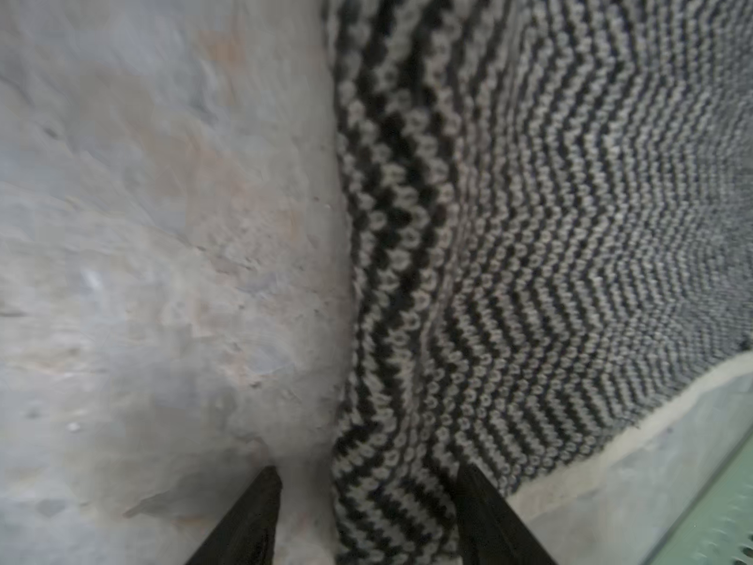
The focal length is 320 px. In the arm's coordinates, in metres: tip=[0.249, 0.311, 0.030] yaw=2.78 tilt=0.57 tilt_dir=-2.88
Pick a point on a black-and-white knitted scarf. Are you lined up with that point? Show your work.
Black-and-white knitted scarf: pixel (583, 154)
Spot straight below the gripper: (373, 467)
Error right in the image ≈ 0.074 m
Error up in the image ≈ 0.092 m
Image right, in the arm's axes = (cos(yaw), sin(yaw)) = (cos(2.78), sin(2.78)) = (-0.935, 0.354)
Image up, in the arm's axes = (-sin(yaw), cos(yaw)) = (-0.354, -0.935)
Move = error right × image right + error up × image up = 0.074 × (-0.935, 0.354) + 0.092 × (-0.354, -0.935) = (-0.102, -0.060) m
Target = tip + move = (0.249, 0.311) + (-0.102, -0.060) = (0.147, 0.251) m
Distance to move = √((-0.102)² + (-0.060)²) = 0.118 m
Lined up (within 0.02 m)? 0.118 ≥ 0.02, so no
